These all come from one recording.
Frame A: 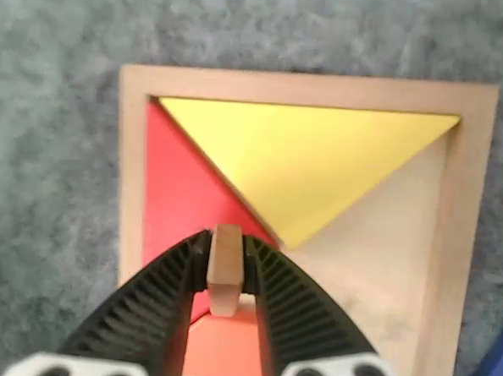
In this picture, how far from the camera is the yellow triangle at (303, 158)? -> It's roughly 12.8 cm from the lens.
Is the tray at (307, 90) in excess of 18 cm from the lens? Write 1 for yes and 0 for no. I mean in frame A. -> 0
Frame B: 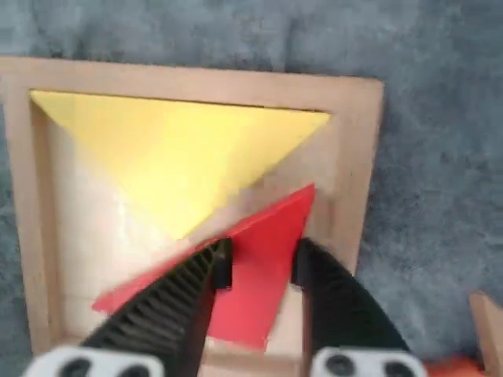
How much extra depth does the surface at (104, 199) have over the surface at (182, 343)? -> 5.2 cm more distance.
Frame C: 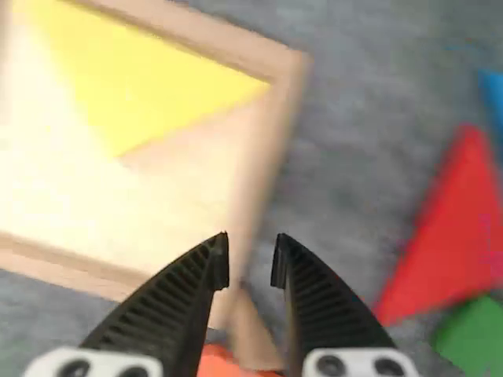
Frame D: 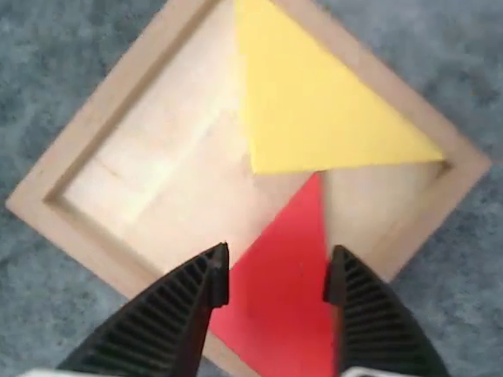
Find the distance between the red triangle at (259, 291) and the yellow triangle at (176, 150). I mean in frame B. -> About 5.8 cm, straight-line.
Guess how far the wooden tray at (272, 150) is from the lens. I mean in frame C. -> It's about 15.1 cm away.
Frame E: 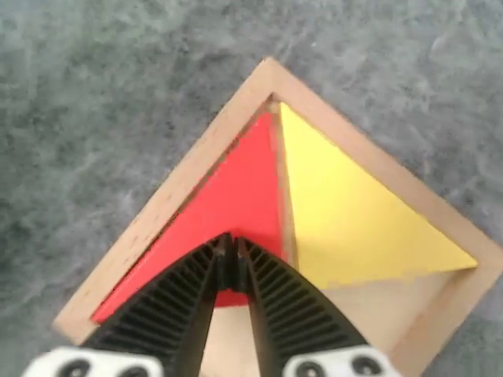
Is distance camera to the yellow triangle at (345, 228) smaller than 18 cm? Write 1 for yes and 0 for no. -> 1
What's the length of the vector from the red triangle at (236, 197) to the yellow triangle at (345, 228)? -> Looks like 4.1 cm.
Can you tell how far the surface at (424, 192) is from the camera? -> 13.1 cm.
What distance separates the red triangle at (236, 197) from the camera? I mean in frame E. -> Close to 12.5 cm.
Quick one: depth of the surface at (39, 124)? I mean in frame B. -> About 12.4 cm from the camera.
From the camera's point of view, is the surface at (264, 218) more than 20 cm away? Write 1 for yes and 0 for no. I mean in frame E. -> 0
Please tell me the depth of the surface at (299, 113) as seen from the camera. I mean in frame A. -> It's about 12.6 cm away.
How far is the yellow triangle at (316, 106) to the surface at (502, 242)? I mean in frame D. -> It's about 9.0 cm.
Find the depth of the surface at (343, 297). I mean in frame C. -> 9.4 cm, roughly.
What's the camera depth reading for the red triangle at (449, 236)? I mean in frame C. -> Estimated at 15.3 cm.
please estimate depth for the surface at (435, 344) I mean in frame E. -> Roughly 13.6 cm from the viewpoint.
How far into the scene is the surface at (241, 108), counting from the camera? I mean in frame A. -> It's 12.8 cm away.
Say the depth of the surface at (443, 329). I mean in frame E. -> Approximately 13.6 cm.
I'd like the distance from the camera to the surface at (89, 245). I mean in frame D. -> Estimated at 14.2 cm.
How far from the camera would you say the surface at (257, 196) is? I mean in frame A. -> About 13.2 cm.
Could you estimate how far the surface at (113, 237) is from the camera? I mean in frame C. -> Roughly 15.5 cm.
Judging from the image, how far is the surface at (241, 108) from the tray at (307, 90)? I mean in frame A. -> Approximately 2.2 cm.
